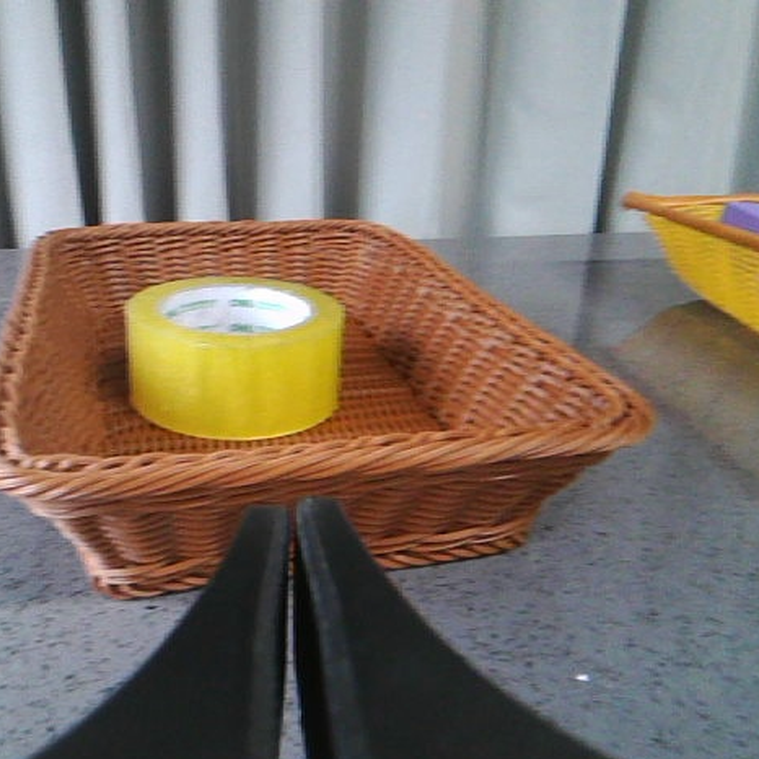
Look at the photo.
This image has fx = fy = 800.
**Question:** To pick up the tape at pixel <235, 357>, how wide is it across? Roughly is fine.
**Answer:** 10 centimeters

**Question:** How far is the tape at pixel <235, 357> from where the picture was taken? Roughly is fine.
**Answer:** 36 centimeters

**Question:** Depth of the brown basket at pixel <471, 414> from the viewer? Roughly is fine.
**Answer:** 38 centimeters

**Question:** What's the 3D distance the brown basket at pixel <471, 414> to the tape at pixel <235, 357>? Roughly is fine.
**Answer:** 12 centimeters

